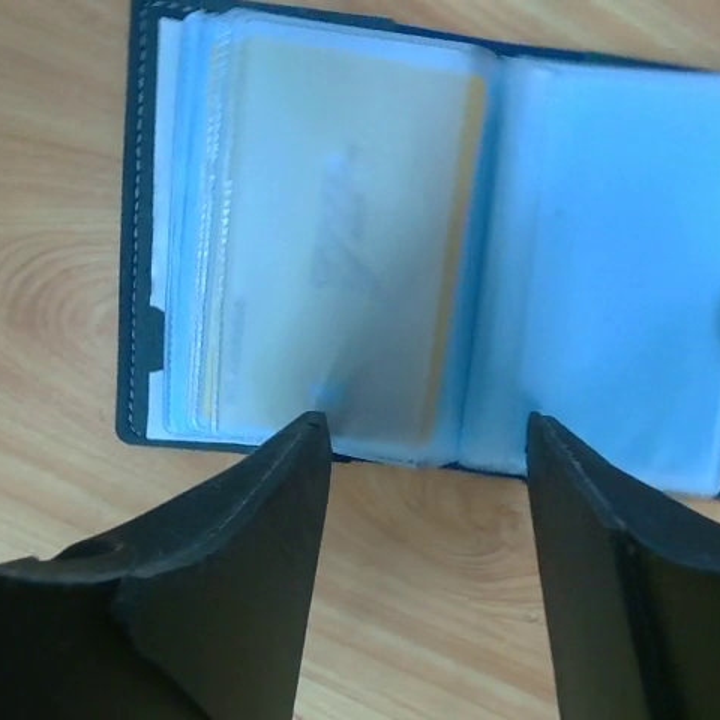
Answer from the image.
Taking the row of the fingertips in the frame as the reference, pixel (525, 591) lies below it.
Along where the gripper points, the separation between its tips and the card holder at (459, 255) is 3 cm.
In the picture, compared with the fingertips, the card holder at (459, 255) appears higher.
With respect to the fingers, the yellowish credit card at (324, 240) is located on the left.
